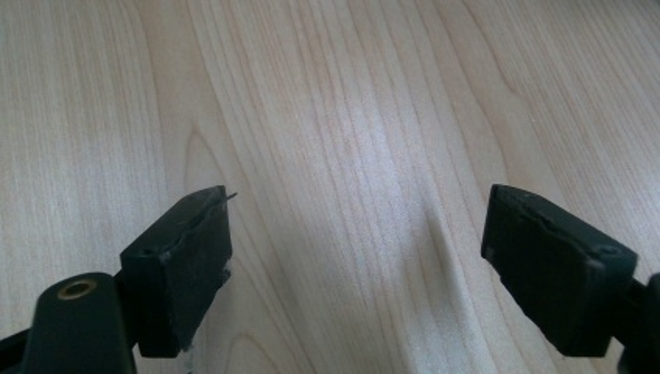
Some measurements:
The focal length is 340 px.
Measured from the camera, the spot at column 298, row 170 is 13.0 centimetres away.
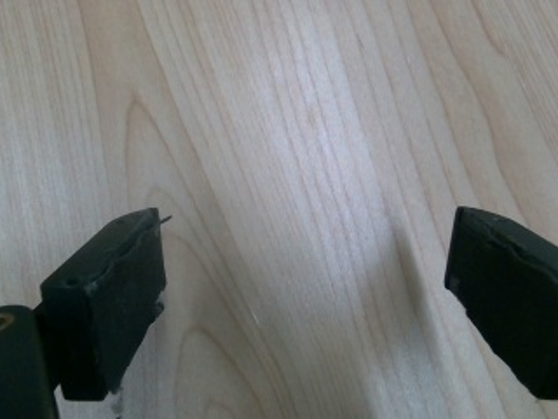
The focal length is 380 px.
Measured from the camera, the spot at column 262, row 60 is 13.2 centimetres away.
